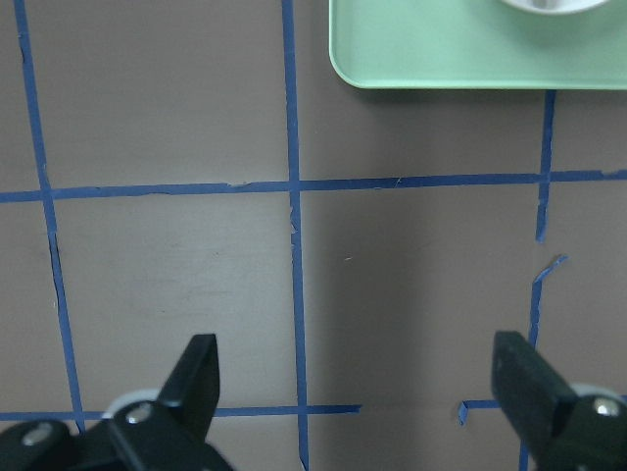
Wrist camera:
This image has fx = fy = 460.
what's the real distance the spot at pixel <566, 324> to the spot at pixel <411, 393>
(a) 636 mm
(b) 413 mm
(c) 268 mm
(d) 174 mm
d
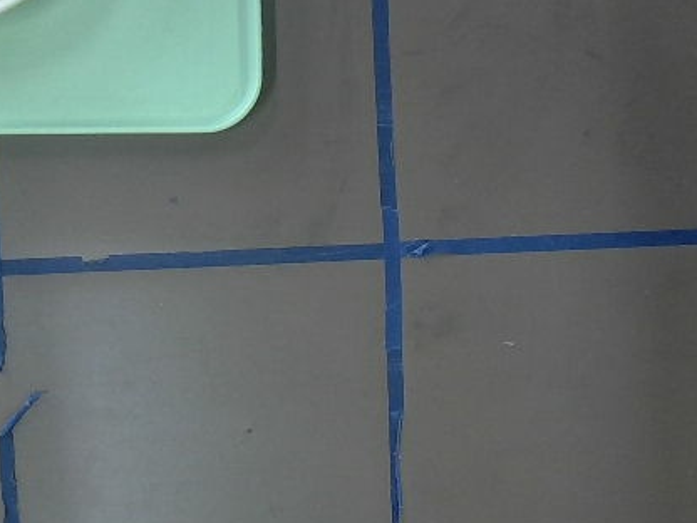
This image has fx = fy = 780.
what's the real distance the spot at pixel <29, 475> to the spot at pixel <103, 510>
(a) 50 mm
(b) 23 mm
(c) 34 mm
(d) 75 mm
a
